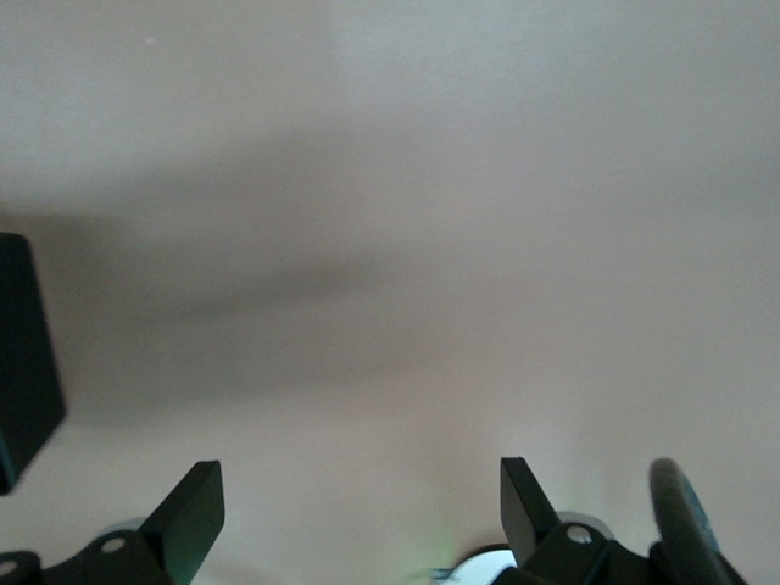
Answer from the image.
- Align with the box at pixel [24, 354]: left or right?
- Left.
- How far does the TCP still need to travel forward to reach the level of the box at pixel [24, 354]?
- 28.7 cm.
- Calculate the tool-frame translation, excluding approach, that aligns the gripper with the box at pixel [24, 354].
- Left by 34.1 cm, down by 3.1 cm.
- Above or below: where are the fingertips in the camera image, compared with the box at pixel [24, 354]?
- Below.
